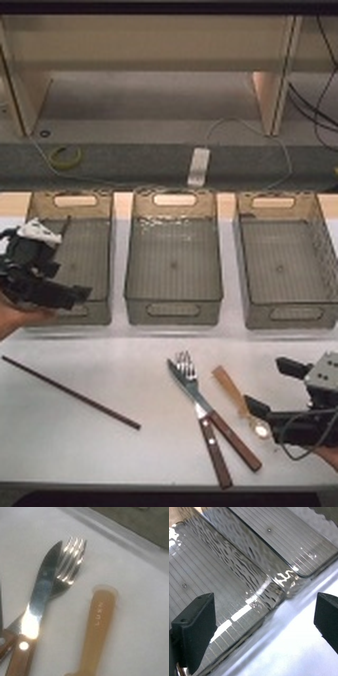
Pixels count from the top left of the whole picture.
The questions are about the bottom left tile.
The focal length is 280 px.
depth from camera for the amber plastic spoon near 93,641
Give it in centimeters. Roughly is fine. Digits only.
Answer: 19
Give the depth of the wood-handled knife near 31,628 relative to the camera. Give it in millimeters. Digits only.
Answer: 205
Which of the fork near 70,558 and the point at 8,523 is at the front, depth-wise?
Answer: fork near 70,558
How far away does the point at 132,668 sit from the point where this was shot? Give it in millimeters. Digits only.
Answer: 193
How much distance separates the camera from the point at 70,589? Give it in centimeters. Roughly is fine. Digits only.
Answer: 24
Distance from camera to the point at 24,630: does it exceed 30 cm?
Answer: nope
